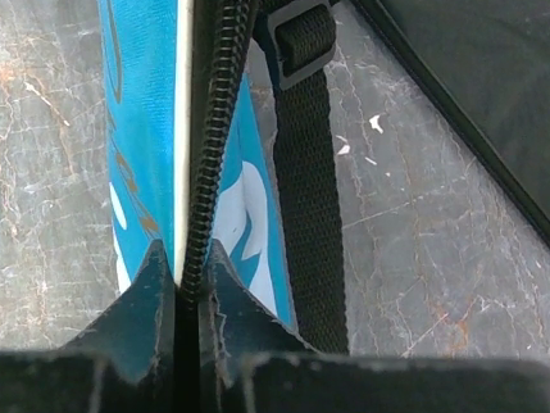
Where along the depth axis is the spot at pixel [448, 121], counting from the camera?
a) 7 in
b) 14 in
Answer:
b)
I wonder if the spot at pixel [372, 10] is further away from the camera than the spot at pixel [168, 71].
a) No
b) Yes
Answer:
b)
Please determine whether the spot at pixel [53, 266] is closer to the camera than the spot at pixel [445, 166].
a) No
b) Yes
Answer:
b)
